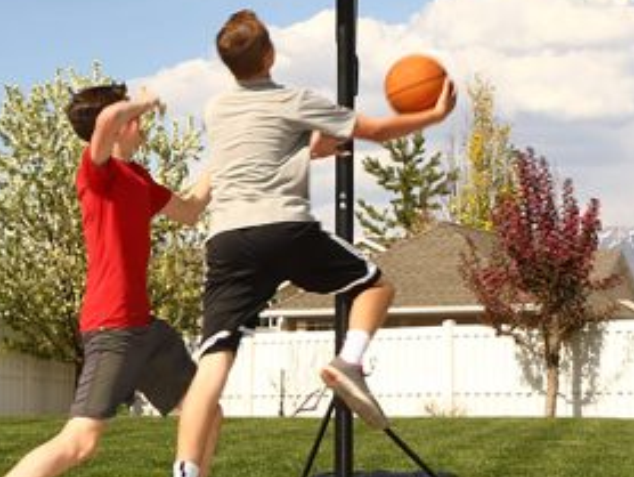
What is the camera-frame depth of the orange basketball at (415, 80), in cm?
707.4
